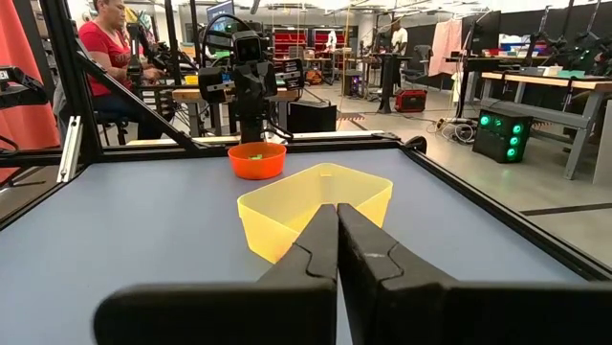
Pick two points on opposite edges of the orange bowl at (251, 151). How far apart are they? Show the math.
Actual size ≈ 10.2 cm
Edge pixels: (230, 161), (283, 161)
Size in pixels = 283 - 230 = 53 px
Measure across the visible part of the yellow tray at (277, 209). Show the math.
Actual size ≈ 20.7 cm
Edge pixels: (245, 231), (390, 181)
Size in pixels = √((390 - 245)² + (231 - 181)²) = 153 px
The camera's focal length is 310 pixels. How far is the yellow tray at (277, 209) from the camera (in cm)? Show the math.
Distance from the camera = focal length × actual size / size in pixels = 310 × 20.7 / 153 = 41.9 cm
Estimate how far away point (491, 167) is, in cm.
305.3
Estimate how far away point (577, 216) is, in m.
2.159
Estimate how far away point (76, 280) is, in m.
0.337
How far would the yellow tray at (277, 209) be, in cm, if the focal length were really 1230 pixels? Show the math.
Distance from the camera = focal length × actual size / size in pixels = 1230 × 20.7 / 153 = 166.4 cm
